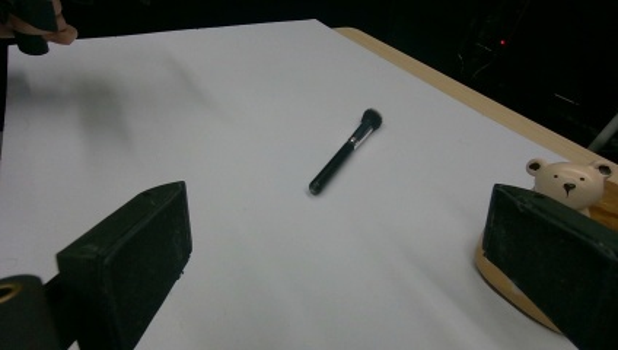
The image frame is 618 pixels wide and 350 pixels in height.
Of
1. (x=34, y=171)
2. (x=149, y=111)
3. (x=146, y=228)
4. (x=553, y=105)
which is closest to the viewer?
(x=146, y=228)

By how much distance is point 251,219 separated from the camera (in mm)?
247

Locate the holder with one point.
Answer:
(510, 280)

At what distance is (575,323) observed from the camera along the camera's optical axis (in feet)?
0.221

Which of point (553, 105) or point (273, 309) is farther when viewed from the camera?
point (553, 105)

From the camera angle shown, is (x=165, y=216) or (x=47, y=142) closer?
(x=165, y=216)

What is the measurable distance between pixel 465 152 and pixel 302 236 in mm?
215

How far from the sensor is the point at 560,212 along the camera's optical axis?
0.242 feet

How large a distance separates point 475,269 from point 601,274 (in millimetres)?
189

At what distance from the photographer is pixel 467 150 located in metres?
0.346

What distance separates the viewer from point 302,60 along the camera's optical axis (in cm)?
48.6

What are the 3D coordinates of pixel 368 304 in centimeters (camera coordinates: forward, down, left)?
(20.4, 8.4, -3.8)

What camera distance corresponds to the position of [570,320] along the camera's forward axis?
0.224 feet

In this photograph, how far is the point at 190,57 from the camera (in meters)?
0.454

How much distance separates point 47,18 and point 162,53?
8.67 inches

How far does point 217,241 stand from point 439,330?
0.518 feet

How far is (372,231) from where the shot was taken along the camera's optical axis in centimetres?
24.9

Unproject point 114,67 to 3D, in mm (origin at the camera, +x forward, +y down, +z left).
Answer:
(408, -138, 252)

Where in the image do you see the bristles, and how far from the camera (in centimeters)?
[370, 115], 35.8 centimeters
